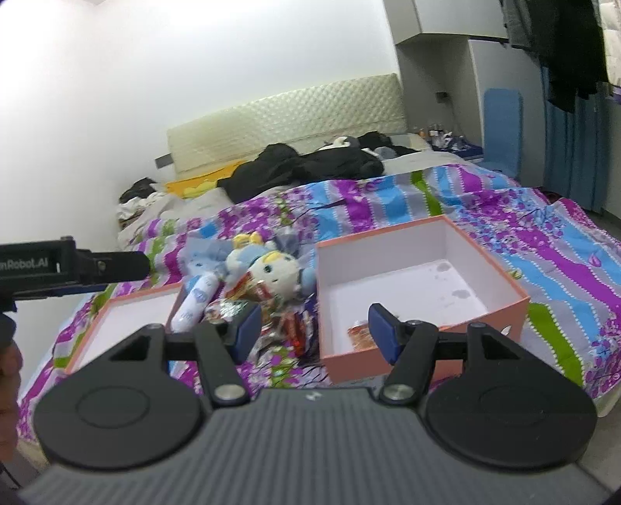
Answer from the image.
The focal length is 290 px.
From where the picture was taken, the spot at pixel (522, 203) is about 73.7cm away.
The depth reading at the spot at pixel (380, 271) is 67.6cm.
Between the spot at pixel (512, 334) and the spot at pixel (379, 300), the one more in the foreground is the spot at pixel (512, 334).
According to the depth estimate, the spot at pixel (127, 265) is 15.4cm from the camera.
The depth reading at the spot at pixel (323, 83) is 194.9cm.
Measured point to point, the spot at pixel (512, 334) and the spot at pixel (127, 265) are 47.3cm apart.
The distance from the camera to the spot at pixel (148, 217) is 127.5cm.
